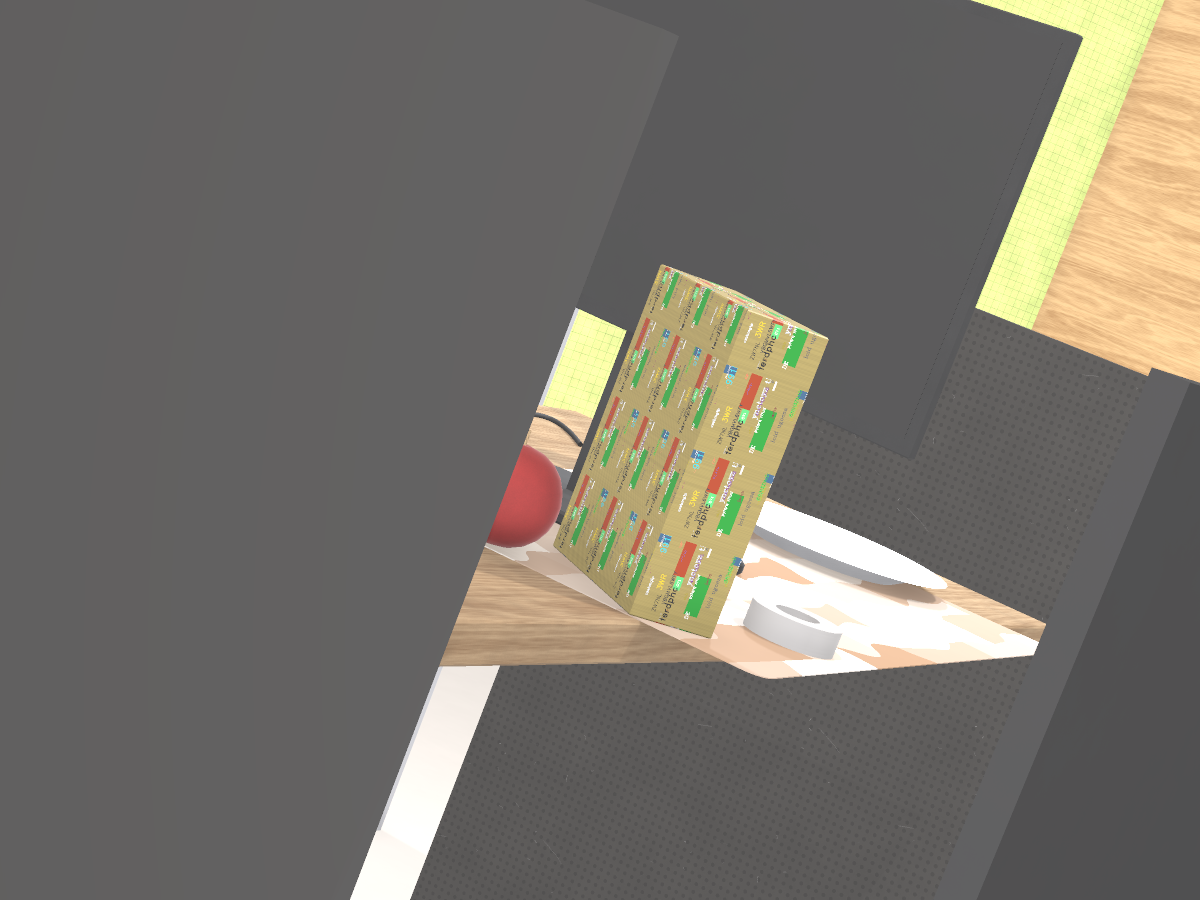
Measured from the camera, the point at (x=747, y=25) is 1.98 m away.
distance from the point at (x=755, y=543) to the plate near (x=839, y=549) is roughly 0.15 m
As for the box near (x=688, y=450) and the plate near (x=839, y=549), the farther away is the plate.
